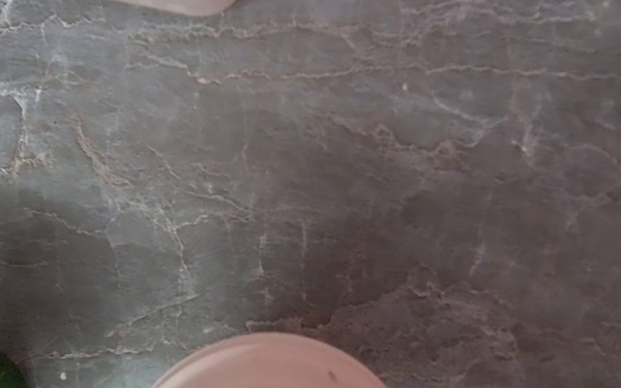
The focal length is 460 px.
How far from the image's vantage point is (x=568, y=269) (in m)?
0.17

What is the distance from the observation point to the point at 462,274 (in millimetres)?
171

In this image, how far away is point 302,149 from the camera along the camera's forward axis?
17.1 cm

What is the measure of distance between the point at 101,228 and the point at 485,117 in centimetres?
14.4

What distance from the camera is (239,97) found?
0.17 m

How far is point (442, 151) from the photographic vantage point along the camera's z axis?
176 mm

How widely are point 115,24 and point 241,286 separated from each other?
10.0 cm

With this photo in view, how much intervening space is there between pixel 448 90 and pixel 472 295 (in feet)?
0.23

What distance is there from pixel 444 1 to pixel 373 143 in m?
0.05

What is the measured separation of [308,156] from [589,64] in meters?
0.10

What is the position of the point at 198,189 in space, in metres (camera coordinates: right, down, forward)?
(-0.042, -0.001, 0.166)

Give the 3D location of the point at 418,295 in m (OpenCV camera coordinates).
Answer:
(0.038, 0.035, 0.169)

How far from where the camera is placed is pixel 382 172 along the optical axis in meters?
0.17

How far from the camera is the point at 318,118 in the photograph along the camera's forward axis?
0.17 meters

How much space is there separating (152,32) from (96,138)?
41mm

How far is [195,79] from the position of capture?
171 mm

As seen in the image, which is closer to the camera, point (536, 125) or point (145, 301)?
point (145, 301)

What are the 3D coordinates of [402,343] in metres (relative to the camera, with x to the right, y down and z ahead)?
(0.033, 0.051, 0.166)

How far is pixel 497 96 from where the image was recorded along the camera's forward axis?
0.18 meters
